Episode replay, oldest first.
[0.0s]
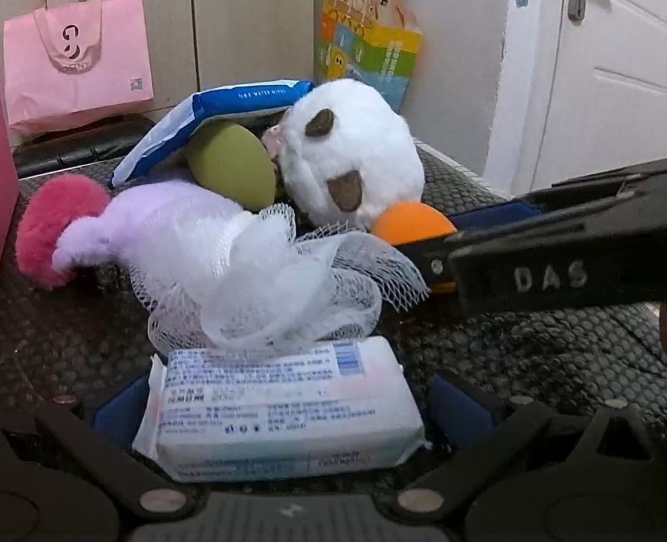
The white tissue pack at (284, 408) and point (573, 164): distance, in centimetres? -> 94.8
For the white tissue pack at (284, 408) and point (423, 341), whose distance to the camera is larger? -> point (423, 341)
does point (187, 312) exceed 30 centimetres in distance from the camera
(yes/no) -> no
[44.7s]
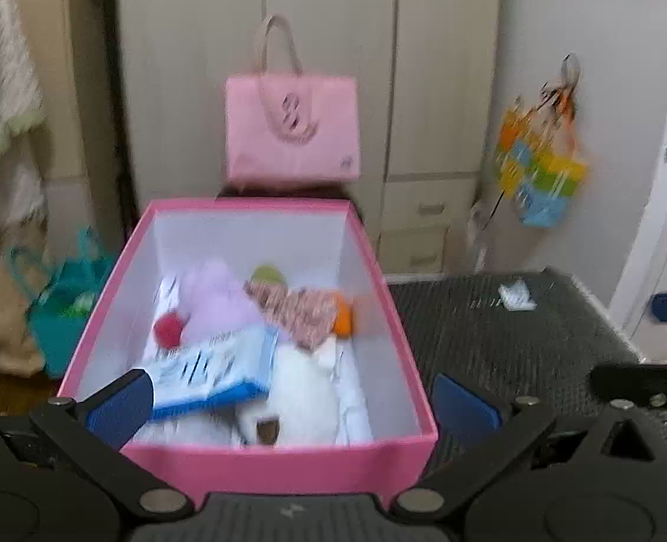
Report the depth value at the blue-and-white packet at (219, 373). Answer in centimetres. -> 27.1
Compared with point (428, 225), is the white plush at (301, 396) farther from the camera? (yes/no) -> no
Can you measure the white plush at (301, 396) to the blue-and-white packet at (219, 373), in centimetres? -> 5.6
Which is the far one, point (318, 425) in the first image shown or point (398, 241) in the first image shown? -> point (398, 241) in the first image shown
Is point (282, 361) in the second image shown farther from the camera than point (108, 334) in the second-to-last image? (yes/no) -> yes
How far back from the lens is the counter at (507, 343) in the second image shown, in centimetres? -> 44.5
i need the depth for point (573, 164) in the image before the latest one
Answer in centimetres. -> 85.1
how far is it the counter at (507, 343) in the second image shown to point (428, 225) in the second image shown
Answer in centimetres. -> 100.3
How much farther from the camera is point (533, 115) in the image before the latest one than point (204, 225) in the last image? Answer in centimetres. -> 30.2
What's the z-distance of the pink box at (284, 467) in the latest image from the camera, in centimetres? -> 20.0
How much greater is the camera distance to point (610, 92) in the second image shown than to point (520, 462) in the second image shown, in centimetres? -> 71.2
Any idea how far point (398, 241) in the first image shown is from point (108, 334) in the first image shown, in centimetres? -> 13.7
